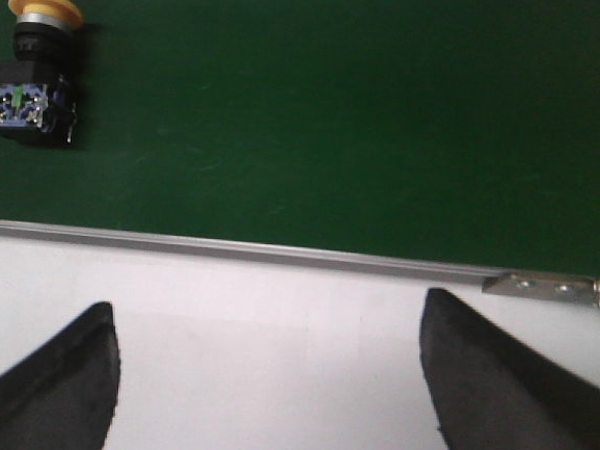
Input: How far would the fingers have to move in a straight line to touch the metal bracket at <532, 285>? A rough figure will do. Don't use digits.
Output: Fifteen centimetres
